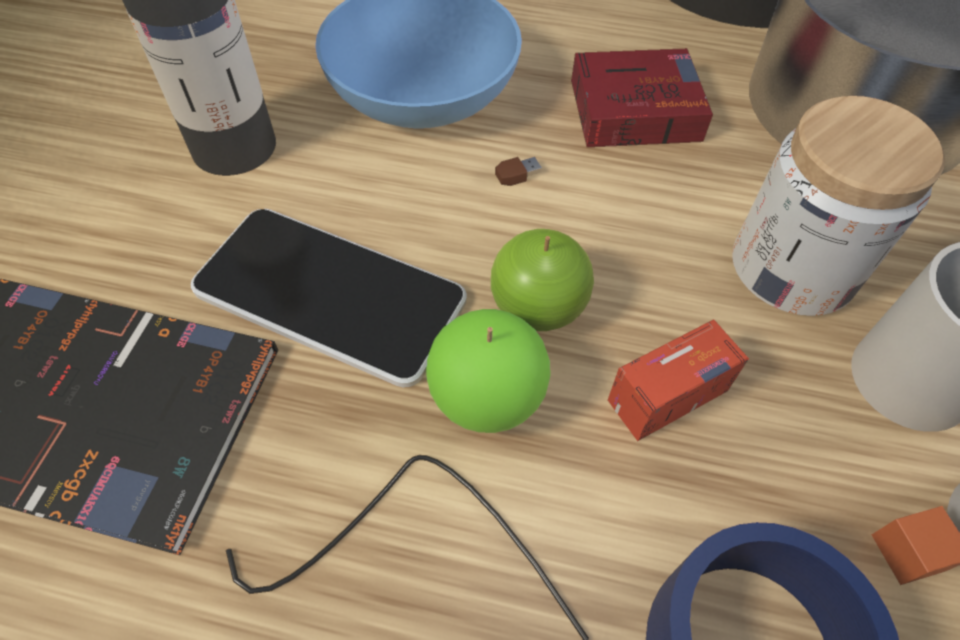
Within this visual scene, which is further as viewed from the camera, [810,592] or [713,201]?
[713,201]

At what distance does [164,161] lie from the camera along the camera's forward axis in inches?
19.53

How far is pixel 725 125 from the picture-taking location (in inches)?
20.60

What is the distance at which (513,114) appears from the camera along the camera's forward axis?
528 mm

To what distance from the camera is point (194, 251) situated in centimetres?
45.2

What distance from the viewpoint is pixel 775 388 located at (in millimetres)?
401

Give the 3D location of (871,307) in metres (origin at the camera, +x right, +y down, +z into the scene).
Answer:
(0.241, -0.008, 0.433)

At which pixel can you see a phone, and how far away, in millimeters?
[331, 295], 424 millimeters

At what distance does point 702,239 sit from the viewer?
0.462 meters

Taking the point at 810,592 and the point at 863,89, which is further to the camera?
the point at 863,89

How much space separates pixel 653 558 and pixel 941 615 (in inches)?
5.37

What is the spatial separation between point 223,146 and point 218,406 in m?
0.187

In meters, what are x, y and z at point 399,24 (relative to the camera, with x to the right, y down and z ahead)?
(-0.063, -0.232, 0.553)

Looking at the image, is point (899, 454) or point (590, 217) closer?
point (899, 454)

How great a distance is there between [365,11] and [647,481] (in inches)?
15.85

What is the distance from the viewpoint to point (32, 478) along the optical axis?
0.355 m

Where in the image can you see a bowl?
(418, 57)

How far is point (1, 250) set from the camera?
45.0 centimetres

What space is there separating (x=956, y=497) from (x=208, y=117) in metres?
0.478
